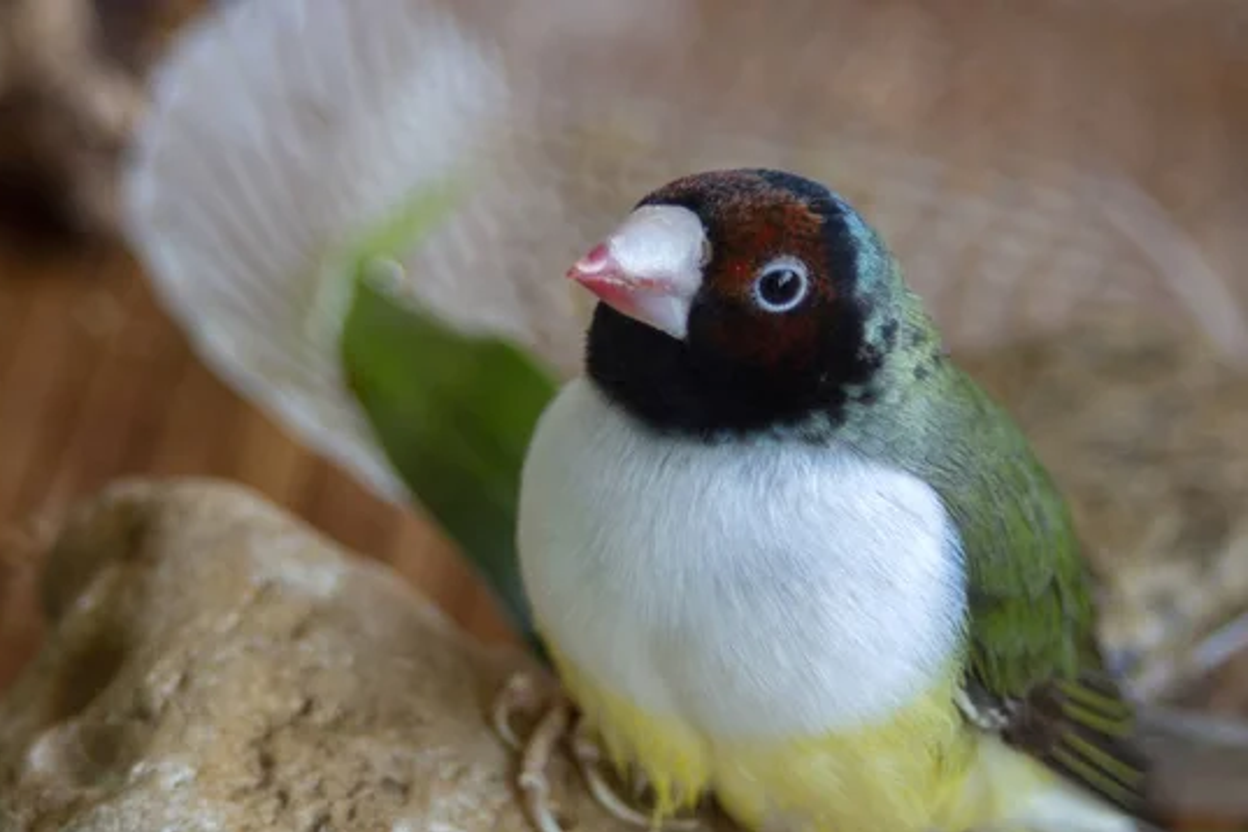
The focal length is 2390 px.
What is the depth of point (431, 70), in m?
0.304
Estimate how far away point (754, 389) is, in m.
0.164
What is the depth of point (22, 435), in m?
0.292
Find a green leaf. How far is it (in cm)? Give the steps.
Pixel: (449, 426)
Opposite edges: (370, 268), (538, 649)
Size in pixels = √((538 − 370)² + (649 − 268)²) = 416 px
Physical size ≈ 3.9 cm
Distance from the camera = focal length × physical size ÷ size in pixels = 2390 × 3.9 ÷ 416 = 22.4 cm
